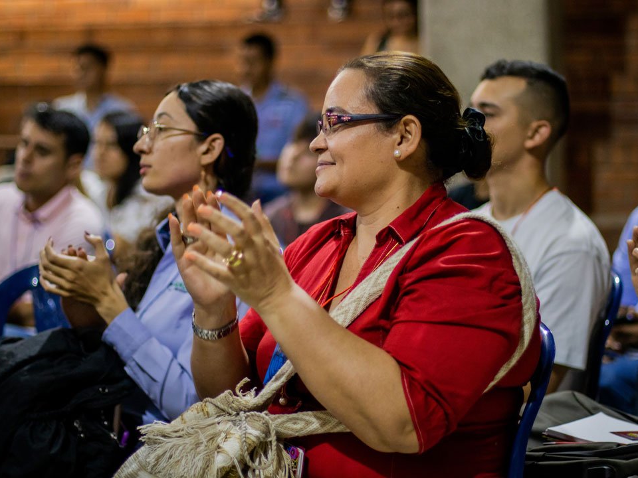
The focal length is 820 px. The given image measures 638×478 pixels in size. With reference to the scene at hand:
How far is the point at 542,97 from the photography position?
2907 millimetres

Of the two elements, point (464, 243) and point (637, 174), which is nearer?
point (464, 243)

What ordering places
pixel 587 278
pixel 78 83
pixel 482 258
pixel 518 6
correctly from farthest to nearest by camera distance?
1. pixel 78 83
2. pixel 518 6
3. pixel 587 278
4. pixel 482 258

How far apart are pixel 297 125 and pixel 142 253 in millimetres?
2811

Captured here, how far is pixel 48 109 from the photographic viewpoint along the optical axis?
155 inches

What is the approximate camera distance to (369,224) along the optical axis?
1.86m

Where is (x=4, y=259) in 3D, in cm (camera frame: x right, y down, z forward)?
(-151, 10, 396)

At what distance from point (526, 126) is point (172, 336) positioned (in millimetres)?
1446

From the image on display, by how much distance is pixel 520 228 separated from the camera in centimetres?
275

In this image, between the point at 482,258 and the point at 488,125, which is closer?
the point at 482,258

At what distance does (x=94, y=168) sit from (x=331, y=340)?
502 cm

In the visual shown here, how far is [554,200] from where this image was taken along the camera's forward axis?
2.76m

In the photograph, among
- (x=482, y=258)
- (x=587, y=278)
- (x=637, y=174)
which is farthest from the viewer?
(x=637, y=174)

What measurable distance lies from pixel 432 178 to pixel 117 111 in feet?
12.0

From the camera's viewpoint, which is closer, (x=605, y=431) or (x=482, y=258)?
(x=482, y=258)

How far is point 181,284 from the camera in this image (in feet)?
7.73

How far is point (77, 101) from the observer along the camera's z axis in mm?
6800

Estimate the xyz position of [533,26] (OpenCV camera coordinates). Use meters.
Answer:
(1.10, -1.09, 4.17)

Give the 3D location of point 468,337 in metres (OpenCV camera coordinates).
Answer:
(0.27, 0.18, 1.49)

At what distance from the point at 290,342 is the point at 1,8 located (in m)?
7.44

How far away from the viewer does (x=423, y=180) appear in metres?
1.82

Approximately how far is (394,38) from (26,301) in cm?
300

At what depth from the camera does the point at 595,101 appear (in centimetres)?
591
